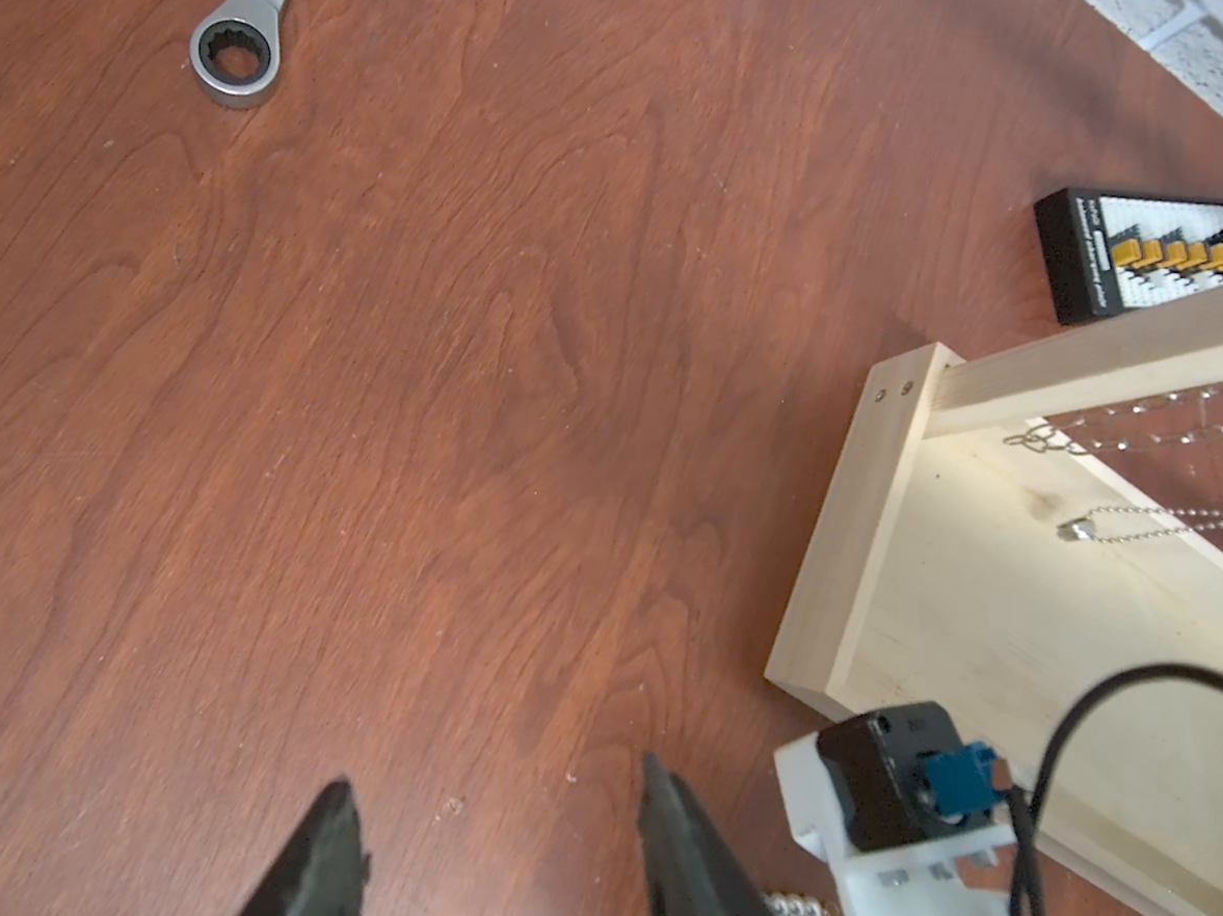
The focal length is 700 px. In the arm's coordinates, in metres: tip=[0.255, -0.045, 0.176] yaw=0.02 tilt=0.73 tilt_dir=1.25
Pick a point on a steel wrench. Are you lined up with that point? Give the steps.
Steel wrench: at (238, 25)
Going straight down, the gripper lands at: (377, 657)
Offset right in the image ≈ -0.063 m
Offset up in the image ≈ 0.225 m
Image right, in the arm's axes = (cos(yaw), sin(yaw)) = (cos(0.02), sin(0.02)) = (1.000, 0.020)
Image up, in the arm's axes = (-sin(yaw), cos(yaw)) = (-0.020, 1.000)
Move = offset right × image right + offset up × image up = -0.063 × (1.000, 0.020) + 0.225 × (-0.020, 1.000) = (-0.068, 0.224) m
Target = tip + move = (0.255, -0.045) + (-0.068, 0.224) = (0.187, 0.179) m
Distance to move = √((-0.068)² + 0.224²) = 0.234 m
Lined up (within 0.02 m)? 0.234 ≥ 0.02, so no
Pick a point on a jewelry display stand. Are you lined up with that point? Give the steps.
Jewelry display stand: at (952, 604)
Going straight down, the gripper lands at: (377, 657)
Offset right in the image ≈ 0.260 m
Offset up in the image ≈ 0.013 m
Image right, in the arm's axes = (cos(yaw), sin(yaw)) = (cos(0.02), sin(0.02)) = (1.000, 0.020)
Image up, in the arm's axes = (-sin(yaw), cos(yaw)) = (-0.020, 1.000)
Move = offset right × image right + offset up × image up = 0.260 × (1.000, 0.020) + 0.013 × (-0.020, 1.000) = (0.260, 0.018) m
Target = tip + move = (0.255, -0.045) + (0.260, 0.018) = (0.515, -0.027) m
Distance to move = √(0.260² + 0.018²) = 0.261 m
Lined up (within 0.02 m)? 0.261 ≥ 0.02, so no
